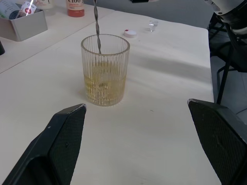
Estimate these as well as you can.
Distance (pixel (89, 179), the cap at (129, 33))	40.8 cm.
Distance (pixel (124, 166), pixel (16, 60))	31.5 cm.
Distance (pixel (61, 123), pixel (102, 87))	16.0 cm.
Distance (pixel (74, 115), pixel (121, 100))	18.8 cm.
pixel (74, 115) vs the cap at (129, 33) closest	Pixel (74, 115).
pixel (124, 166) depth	18.1 cm.
